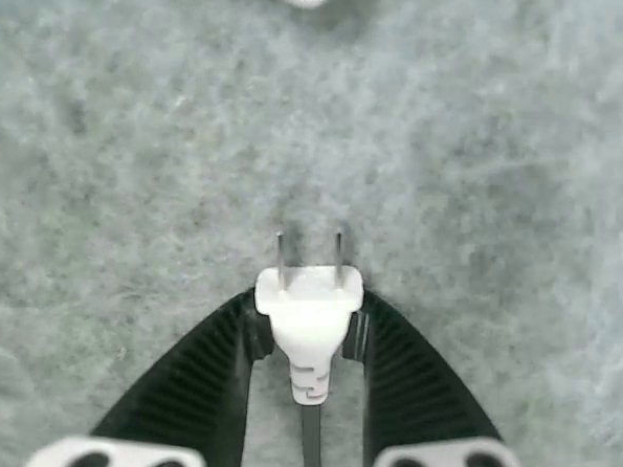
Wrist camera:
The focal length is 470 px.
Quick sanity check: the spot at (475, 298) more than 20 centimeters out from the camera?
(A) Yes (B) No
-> B
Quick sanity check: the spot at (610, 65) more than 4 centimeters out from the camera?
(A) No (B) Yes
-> B
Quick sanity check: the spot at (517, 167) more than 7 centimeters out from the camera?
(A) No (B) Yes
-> B
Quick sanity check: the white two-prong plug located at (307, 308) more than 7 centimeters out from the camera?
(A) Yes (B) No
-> A
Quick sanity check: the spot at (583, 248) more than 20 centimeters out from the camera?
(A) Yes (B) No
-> B
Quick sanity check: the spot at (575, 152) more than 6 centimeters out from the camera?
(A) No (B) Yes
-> B
